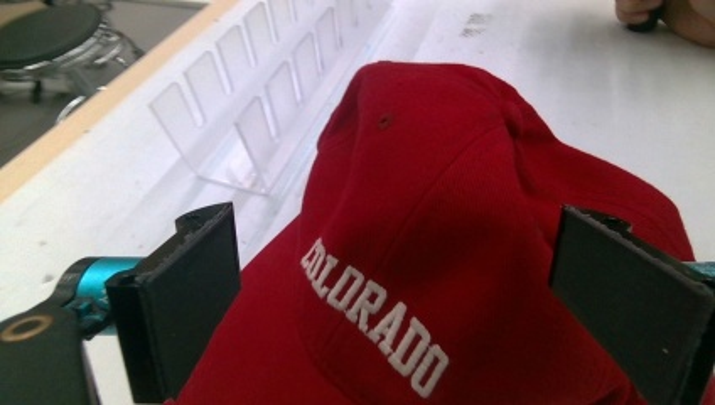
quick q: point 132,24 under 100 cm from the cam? no
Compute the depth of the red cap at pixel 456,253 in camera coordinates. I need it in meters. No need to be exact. roughly 0.12 m
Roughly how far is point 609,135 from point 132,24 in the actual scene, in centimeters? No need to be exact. roughly 225 cm
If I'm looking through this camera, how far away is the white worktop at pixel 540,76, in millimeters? roughly 318 mm
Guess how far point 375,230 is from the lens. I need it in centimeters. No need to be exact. roughly 13 cm
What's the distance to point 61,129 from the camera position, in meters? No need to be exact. roughly 0.36 m
